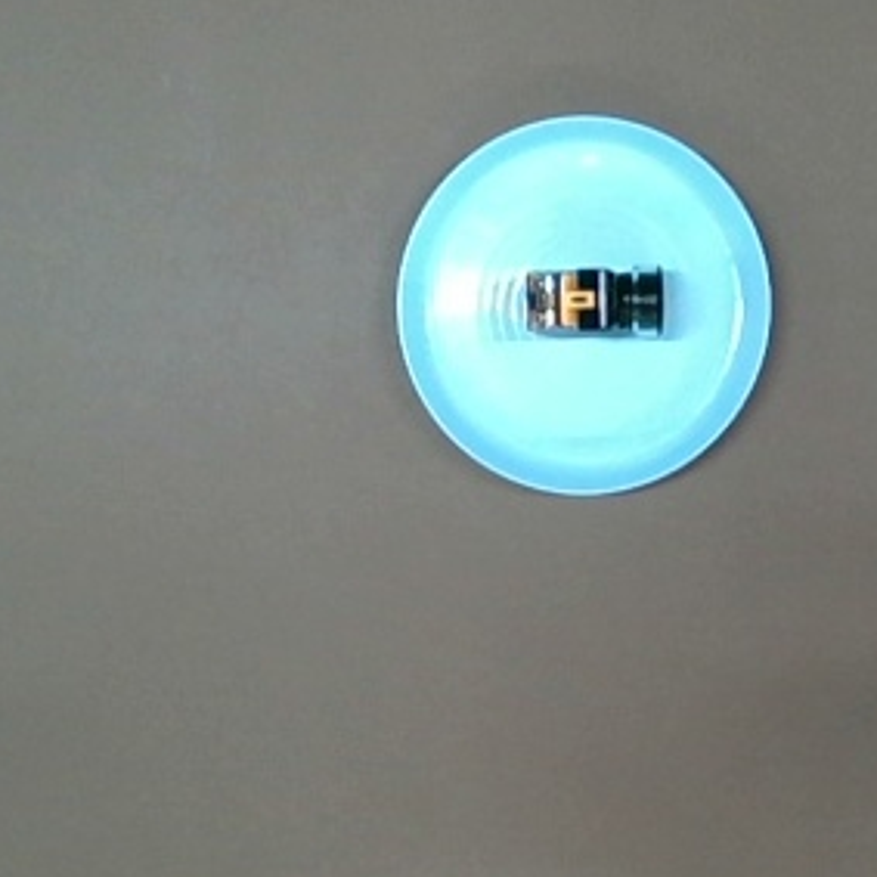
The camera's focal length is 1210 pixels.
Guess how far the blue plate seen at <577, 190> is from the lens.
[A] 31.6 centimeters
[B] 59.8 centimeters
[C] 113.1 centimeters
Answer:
B
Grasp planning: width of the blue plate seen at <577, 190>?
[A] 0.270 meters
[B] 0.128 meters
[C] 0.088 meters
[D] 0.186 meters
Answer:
D
